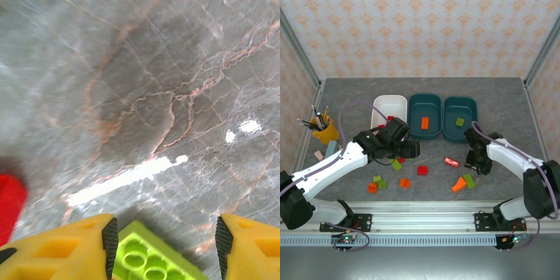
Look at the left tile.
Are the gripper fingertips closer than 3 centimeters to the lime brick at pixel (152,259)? No
